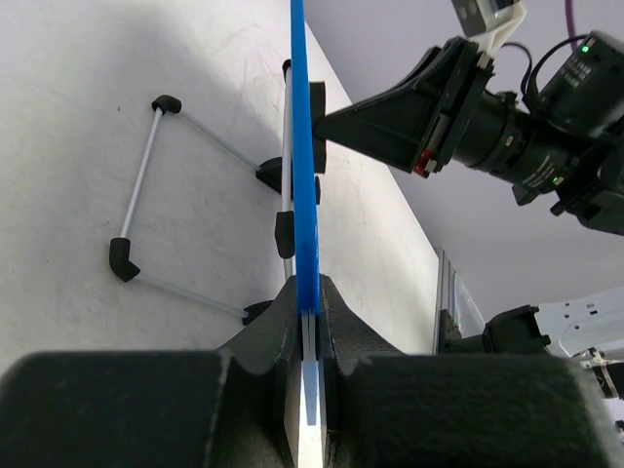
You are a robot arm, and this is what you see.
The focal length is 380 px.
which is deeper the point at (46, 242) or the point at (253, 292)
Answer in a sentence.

It's the point at (253, 292).

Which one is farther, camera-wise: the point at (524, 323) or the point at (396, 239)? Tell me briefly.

Farther: the point at (396, 239)

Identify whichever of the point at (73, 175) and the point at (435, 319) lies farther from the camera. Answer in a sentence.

The more distant is the point at (435, 319).

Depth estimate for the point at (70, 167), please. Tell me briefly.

Around 22.2 cm.

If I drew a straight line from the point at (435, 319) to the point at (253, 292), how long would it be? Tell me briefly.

Somewhere around 44.6 cm.

